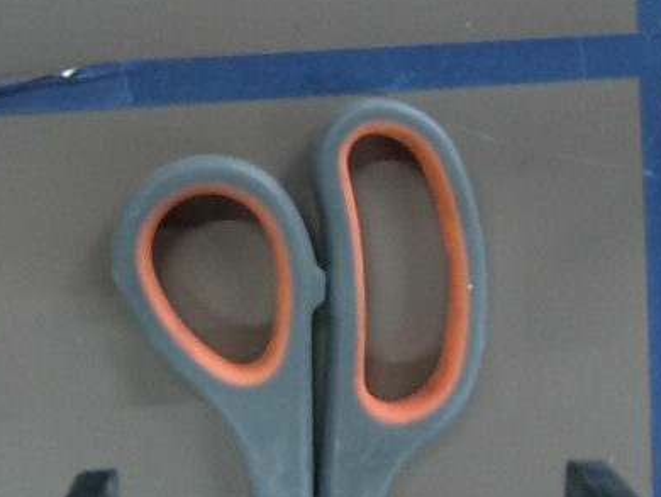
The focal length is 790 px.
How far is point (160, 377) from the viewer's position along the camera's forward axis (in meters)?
0.17

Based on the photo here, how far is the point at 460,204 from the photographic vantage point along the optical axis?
0.18 m

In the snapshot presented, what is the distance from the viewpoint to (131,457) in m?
0.17

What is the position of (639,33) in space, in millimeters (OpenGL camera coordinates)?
(71, 50, -183)

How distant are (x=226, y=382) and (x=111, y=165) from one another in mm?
52

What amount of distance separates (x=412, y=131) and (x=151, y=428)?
86mm

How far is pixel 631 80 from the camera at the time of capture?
0.604ft

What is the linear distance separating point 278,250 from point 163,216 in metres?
0.03

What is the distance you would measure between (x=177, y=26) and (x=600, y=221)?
106mm

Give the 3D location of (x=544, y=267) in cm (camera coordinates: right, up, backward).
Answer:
(4.9, -0.4, -18.5)

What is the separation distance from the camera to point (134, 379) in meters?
0.17

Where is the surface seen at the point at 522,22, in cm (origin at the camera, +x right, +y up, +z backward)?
(4.3, 5.1, -17.8)

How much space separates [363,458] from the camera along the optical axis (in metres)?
0.17

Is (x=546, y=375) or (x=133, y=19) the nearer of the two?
(x=133, y=19)

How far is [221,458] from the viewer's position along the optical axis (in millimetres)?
176

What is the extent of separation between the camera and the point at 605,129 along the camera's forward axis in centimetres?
18.4

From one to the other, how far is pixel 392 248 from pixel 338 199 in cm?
1.8

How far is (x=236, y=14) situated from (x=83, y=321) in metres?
0.07

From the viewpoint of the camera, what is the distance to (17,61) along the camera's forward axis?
0.16 metres
